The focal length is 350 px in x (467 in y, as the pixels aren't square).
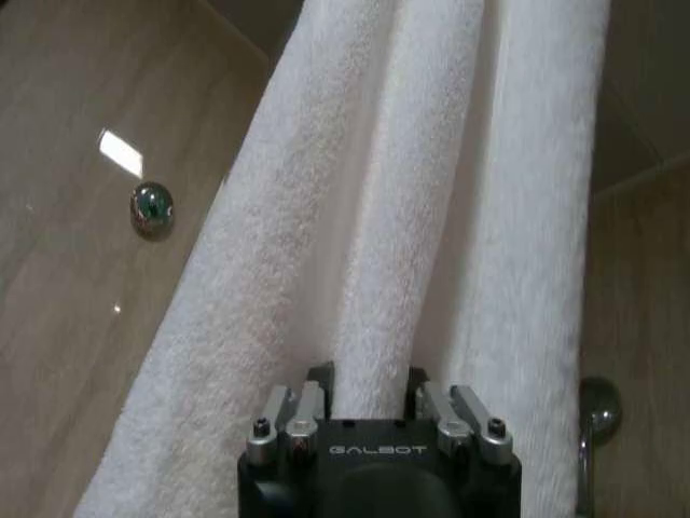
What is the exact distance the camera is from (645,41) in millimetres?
690

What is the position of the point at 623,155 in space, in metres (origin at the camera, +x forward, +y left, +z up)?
(0.859, -0.658, 0.189)

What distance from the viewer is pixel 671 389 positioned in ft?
2.187

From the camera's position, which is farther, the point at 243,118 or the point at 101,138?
the point at 243,118

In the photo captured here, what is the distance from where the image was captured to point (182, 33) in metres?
0.909

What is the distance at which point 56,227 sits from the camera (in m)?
0.694

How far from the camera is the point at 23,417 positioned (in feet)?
2.011

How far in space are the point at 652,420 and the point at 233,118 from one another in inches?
41.74

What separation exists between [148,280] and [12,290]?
0.217 meters

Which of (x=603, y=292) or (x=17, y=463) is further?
(x=603, y=292)

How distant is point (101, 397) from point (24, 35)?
590 millimetres

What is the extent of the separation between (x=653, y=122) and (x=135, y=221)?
45.56 inches

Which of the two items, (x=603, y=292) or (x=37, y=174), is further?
(x=603, y=292)

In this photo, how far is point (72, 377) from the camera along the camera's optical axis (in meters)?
0.658

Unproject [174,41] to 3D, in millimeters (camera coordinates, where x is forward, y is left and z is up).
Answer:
(894, 457, 418)

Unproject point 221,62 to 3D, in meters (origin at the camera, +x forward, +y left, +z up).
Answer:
(0.949, 0.355, 0.402)

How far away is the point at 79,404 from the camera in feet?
2.147

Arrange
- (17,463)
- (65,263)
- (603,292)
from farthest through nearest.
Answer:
(603,292)
(65,263)
(17,463)

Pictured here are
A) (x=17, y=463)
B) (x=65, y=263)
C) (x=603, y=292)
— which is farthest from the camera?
(x=603, y=292)

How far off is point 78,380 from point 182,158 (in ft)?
1.375

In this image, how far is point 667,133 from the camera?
2.603ft

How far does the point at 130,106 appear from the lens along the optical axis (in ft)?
2.664

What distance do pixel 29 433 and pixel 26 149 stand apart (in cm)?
41.1
